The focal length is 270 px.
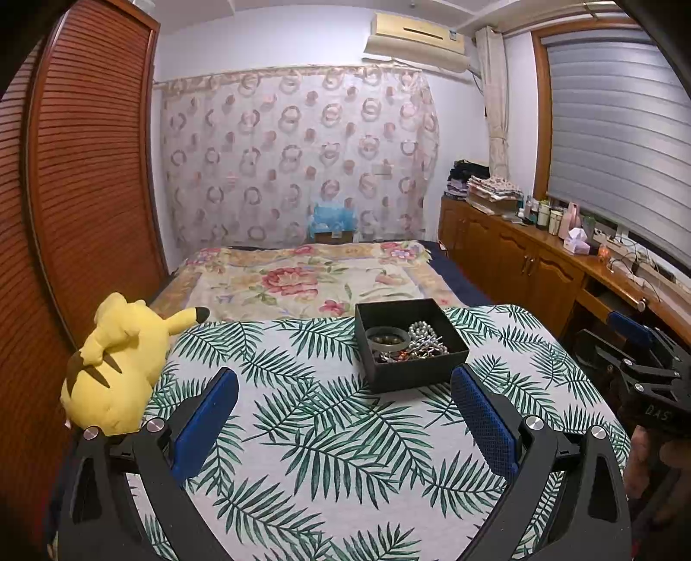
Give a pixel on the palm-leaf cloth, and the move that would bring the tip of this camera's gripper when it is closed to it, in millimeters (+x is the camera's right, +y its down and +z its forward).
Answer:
[328,436], offset (-18, 125, 136)

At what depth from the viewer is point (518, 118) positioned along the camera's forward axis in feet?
4.741

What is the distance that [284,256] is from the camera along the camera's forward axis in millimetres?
1425

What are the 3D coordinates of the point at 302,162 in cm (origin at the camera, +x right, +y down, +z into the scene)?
(-34.1, -103.9, 189.4)

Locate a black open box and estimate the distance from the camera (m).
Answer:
(415, 376), 0.312 m

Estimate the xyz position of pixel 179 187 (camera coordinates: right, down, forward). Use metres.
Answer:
(-1.379, -0.884, 1.765)

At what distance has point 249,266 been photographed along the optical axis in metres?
1.315

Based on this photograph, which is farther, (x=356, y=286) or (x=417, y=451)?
(x=356, y=286)

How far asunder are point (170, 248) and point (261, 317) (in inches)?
68.50

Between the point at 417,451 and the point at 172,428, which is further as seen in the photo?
the point at 417,451

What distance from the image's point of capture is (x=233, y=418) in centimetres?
27.6

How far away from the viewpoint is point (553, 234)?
4.203 feet

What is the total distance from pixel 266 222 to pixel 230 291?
1138 mm

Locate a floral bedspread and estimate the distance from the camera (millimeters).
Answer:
(302,276), 1238 millimeters

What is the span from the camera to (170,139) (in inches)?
60.87

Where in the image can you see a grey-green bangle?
(388, 335)

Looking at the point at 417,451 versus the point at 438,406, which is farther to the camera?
the point at 438,406

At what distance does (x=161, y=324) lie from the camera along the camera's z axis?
23.64 inches

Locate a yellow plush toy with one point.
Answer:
(117,358)

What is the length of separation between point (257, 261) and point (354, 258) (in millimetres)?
527

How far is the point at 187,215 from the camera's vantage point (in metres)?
1.896

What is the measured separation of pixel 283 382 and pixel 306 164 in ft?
6.426
